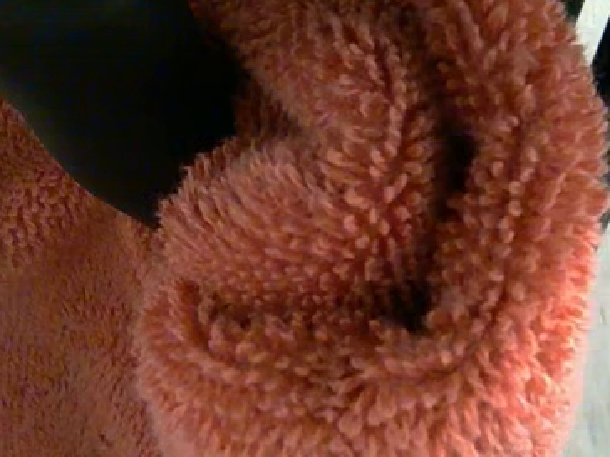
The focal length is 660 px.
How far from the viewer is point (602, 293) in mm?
475

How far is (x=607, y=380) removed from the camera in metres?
0.456

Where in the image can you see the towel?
(372, 322)

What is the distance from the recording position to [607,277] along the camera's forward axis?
0.479 metres

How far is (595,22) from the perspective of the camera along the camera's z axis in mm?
535
